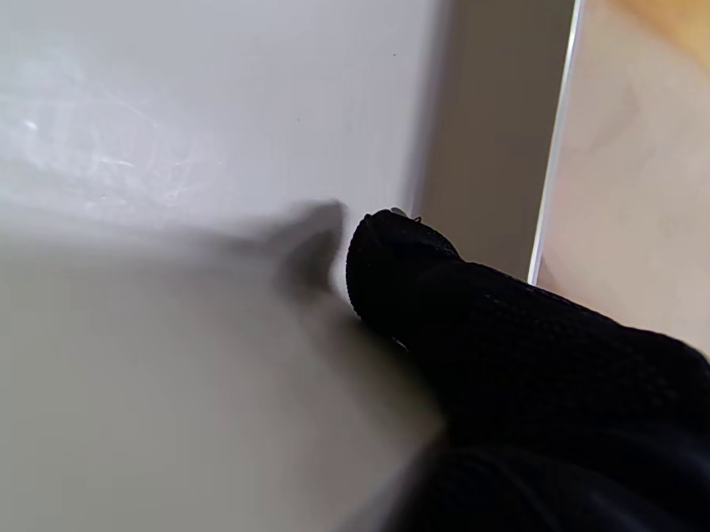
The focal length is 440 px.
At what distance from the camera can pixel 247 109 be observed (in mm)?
115

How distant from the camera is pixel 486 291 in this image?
3.06 inches

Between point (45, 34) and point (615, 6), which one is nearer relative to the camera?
point (45, 34)

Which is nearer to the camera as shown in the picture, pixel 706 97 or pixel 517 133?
pixel 517 133

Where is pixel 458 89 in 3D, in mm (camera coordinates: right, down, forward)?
(38, -65, 164)

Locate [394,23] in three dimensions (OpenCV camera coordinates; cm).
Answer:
(1.3, -8.1, 14.7)

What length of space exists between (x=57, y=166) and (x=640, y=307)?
2.345 feet

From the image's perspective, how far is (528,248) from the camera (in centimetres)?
14.6

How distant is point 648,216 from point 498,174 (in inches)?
24.27

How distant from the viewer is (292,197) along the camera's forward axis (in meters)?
0.126

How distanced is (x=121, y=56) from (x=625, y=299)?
68.9 centimetres

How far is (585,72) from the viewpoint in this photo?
65.1 centimetres

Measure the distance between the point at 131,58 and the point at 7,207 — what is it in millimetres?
42

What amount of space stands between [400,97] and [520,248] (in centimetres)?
6.6

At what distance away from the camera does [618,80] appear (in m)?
0.666

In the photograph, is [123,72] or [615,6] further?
[615,6]

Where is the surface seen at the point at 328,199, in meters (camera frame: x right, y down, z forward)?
(-0.008, -0.020, 0.134)

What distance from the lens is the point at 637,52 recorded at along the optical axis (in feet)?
2.233

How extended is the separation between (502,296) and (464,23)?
0.131 metres

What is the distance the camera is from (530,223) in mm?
148

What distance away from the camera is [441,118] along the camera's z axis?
16.5 cm

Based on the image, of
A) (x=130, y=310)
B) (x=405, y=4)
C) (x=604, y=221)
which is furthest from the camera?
(x=604, y=221)

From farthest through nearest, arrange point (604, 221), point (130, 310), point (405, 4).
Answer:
1. point (604, 221)
2. point (405, 4)
3. point (130, 310)
